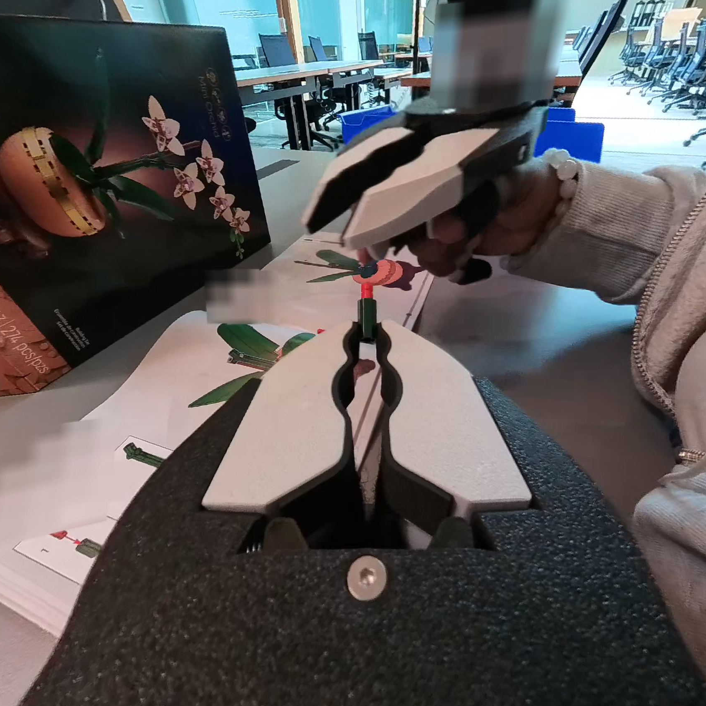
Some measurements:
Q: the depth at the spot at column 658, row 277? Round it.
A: 18 cm
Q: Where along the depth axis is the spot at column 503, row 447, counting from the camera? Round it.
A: 7 cm
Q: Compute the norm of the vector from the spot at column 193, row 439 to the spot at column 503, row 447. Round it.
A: 7 cm
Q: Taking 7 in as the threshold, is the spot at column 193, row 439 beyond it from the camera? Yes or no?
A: no
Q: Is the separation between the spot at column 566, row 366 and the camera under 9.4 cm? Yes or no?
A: no
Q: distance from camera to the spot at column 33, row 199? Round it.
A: 21 cm
